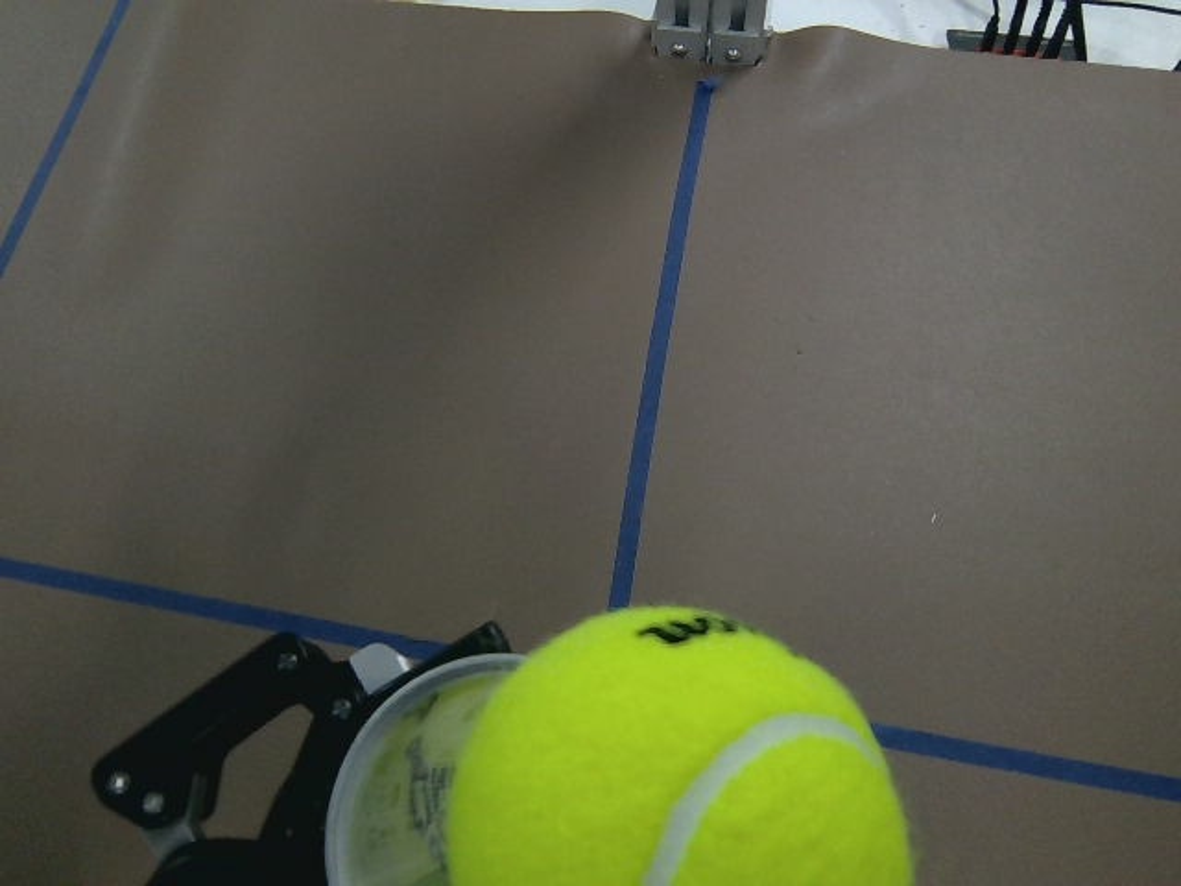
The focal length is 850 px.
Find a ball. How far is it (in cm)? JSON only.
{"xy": [661, 748], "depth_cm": 10.8}
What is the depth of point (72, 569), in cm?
43.6
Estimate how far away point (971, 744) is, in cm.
37.9
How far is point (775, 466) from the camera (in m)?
0.430
